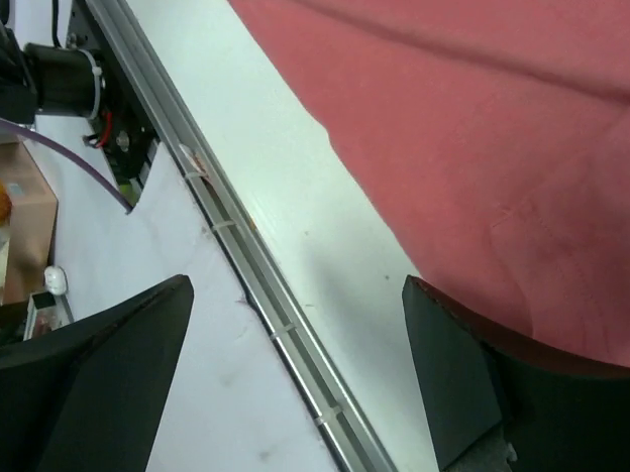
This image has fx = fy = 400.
Relative to the camera, the point at <66, 230> sits at a depth of 0.596 meters.
Taking depth into account, the point at <66, 230> and the point at <546, 46> are 0.650 meters apart.
Between the point at <339, 145> and the point at <546, 46>, the greater distance from the camera belongs to the point at <339, 145>.
As far as I can tell, the point at <7, 81> is 0.314 meters from the camera.
As far as I can tell, the point at <184, 93> is 0.312 meters from the camera.
The distance from the camera to the point at <249, 372> comes out to 0.299 meters.
